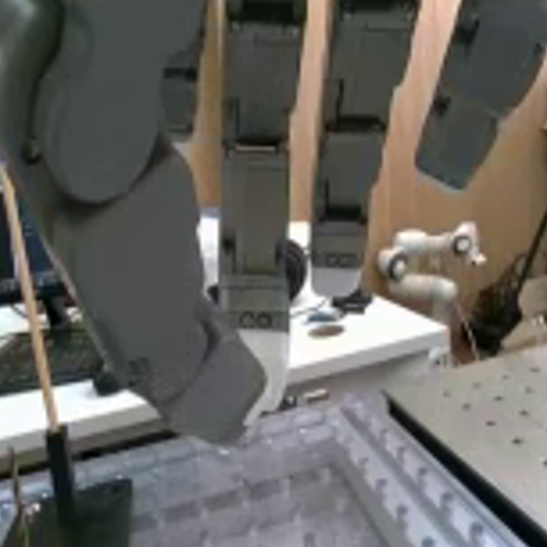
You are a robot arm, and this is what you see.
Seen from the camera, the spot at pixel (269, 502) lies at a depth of 27.1 centimeters.
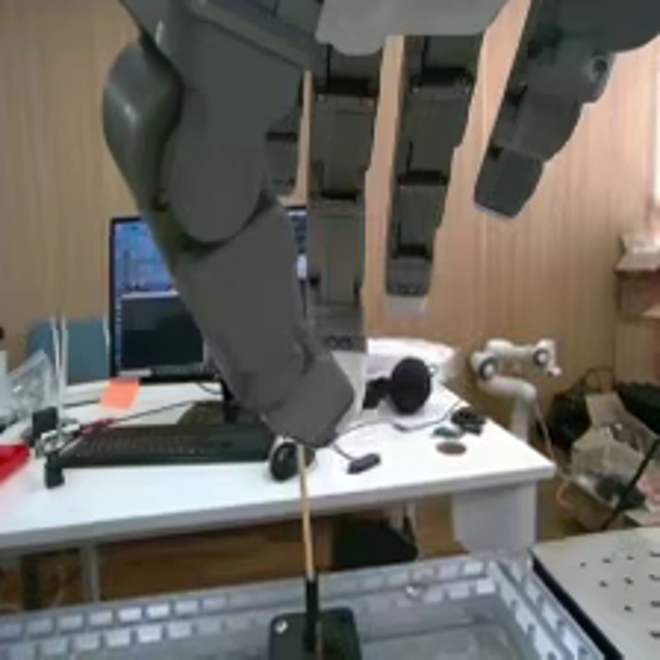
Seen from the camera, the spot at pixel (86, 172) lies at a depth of 251.9 centimeters.
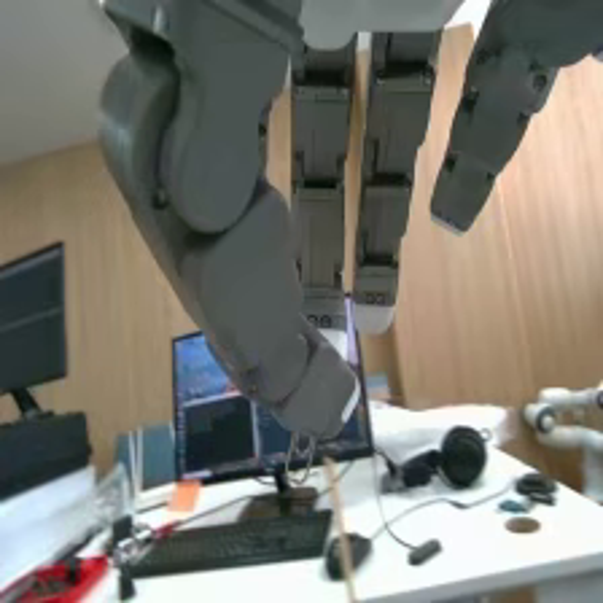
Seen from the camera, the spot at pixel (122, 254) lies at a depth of 288.5 centimeters.
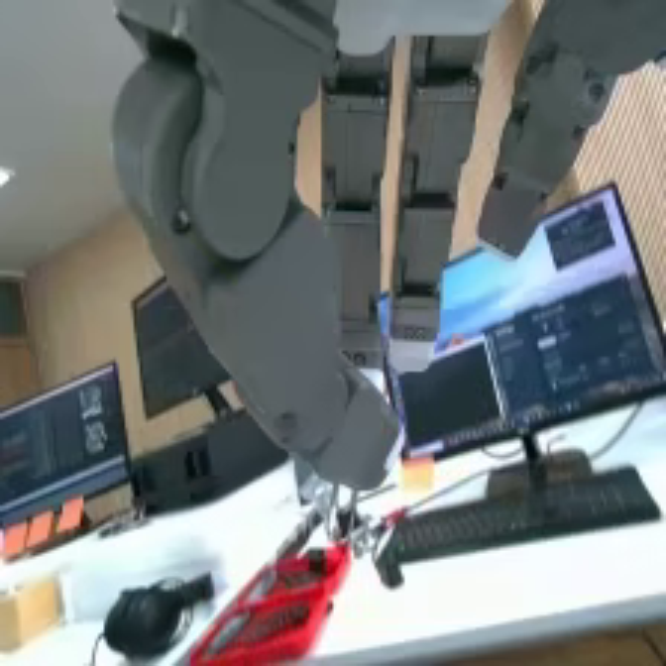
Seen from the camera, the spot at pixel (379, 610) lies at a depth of 61.1 centimeters.
